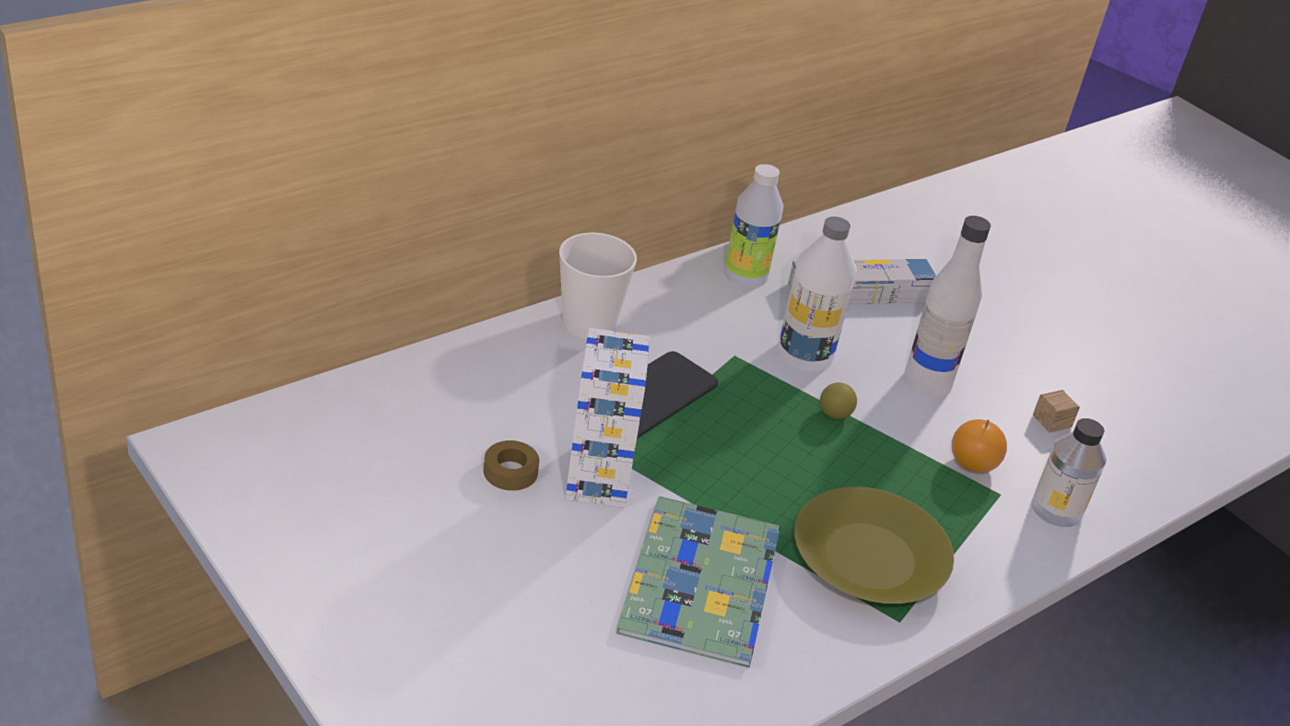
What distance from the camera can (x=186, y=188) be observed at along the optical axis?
168.9 centimetres

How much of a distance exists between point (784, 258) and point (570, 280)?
36.7 centimetres

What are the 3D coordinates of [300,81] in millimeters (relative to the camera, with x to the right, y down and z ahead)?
(-387, -316, 1700)

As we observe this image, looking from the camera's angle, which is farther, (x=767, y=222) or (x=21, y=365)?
(x=21, y=365)

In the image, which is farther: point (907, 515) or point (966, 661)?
point (966, 661)

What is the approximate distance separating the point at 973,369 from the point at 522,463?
1.955 ft

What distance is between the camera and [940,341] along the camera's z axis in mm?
1757

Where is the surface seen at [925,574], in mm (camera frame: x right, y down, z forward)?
(289, 218, 1558)

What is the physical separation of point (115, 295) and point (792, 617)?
0.843m

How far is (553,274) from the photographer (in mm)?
2145

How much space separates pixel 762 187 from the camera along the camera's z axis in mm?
1864

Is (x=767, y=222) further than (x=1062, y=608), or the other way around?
(x=1062, y=608)

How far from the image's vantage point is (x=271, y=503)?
1532mm

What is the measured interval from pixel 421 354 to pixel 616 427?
13.01 inches

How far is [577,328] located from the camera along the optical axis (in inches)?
71.00

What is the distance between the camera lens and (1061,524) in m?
1.656

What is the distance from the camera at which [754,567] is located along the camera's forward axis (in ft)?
5.035
